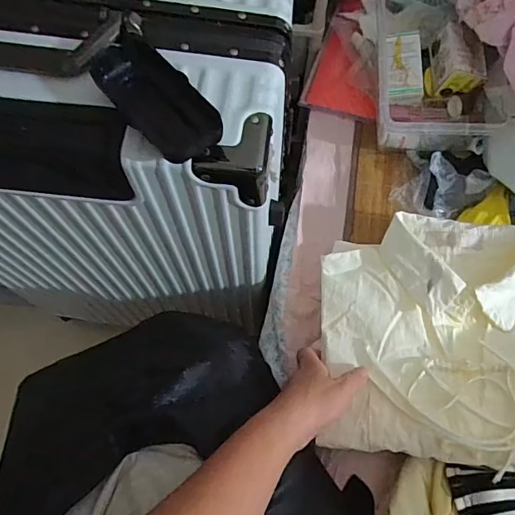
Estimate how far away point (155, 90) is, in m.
0.345
